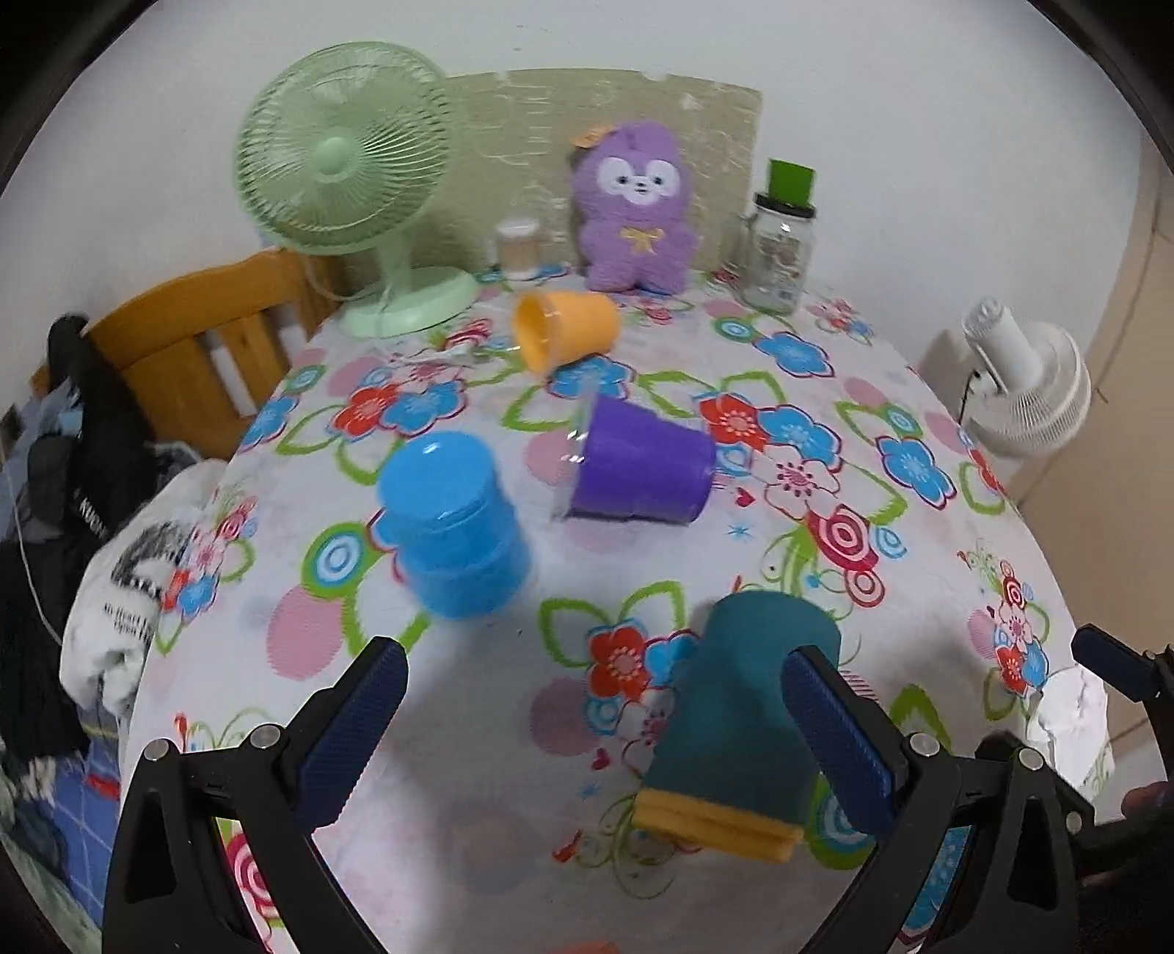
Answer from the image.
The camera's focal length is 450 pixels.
Operator: If a depth cutoff kept only the closer of the purple plush toy at (633, 194) and the purple cup at (629, 461), would the purple plush toy at (633, 194) be kept? Format: JSON
Robot: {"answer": "no"}
Operator: If the green fan at (348, 164) were picked up and set down right beside the purple plush toy at (633, 194), would it have moved mostly toward the camera or away from the camera? Format: JSON
Robot: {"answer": "away from the camera"}
Operator: Does the left side of the frame lie nearer to the green fan at (348, 164) than the right side does? Format: JSON
Robot: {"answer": "yes"}
Operator: Viewed from the camera, which direction does the green fan at (348, 164) move if it trades places with the orange cup at (560, 329): right or left? Format: JSON
Robot: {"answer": "right"}
Operator: If the image is given a quarter turn clockwise, would the purple cup at (629, 461) end up below or above the blue cup at (450, 518)? Format: JSON
Robot: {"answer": "below"}
